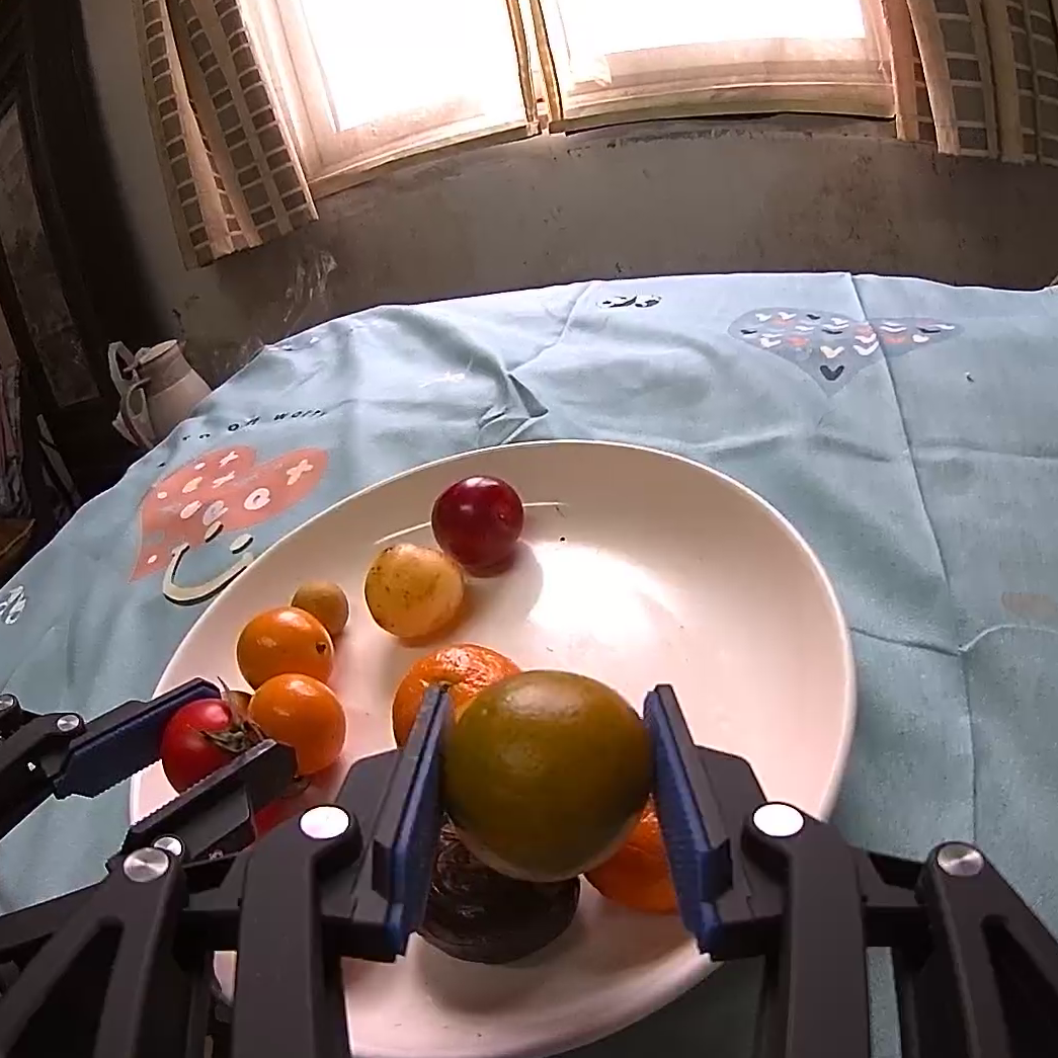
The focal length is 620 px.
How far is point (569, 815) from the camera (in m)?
0.093
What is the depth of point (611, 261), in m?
0.960
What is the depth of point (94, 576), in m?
0.329
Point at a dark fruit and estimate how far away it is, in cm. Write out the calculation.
Pixel: (474, 513)
Edge pixels: (433, 509), (518, 536)
Size in pixels = sqrt((518 - 433)^2 + (536 - 509)^2) = 89 px
True size ≈ 3.8 cm
Distance = focal length * true size / size in pixels = 620 * 3.8 / 89 = 26.5 cm
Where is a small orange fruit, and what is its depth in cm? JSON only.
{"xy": [295, 710], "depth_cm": 18.8}
